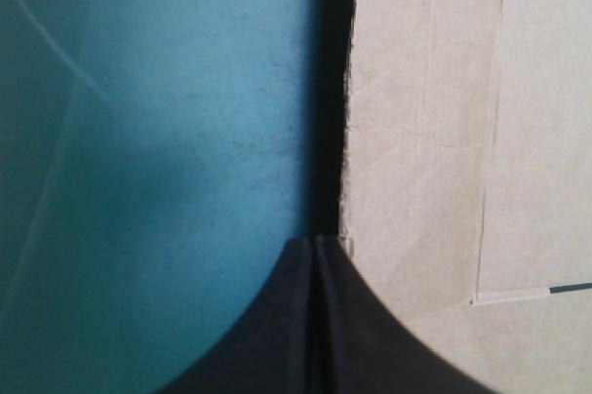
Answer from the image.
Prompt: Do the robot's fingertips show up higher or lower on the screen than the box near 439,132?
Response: lower

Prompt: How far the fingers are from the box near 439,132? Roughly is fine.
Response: 143 mm

